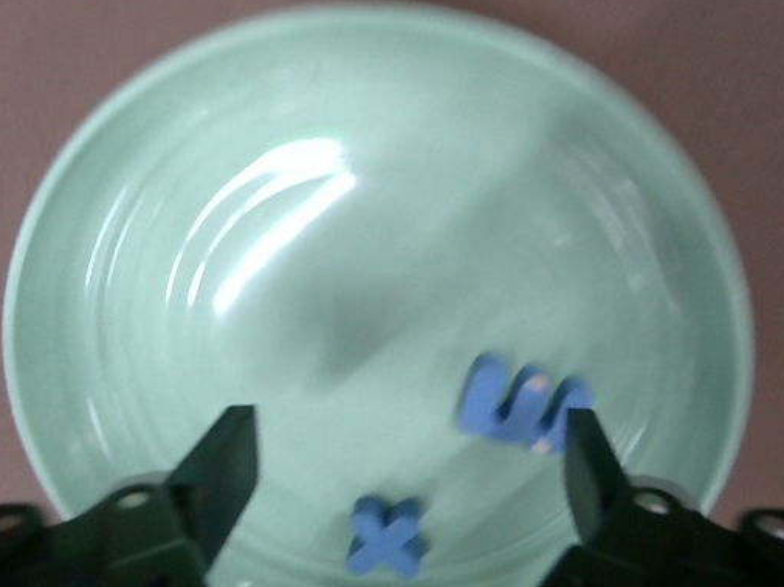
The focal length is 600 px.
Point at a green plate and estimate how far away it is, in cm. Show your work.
Location: (134, 152)
Edges: (5, 295), (746, 295)
Apparent size = 746 - 5 = 741 px
True size ~ 19.1 cm
Distance from the camera = focal length * true size / apparent size = 600 * 19.1 / 741 = 15.5 cm
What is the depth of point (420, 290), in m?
0.177
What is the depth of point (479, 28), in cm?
13.4
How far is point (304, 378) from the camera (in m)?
0.186
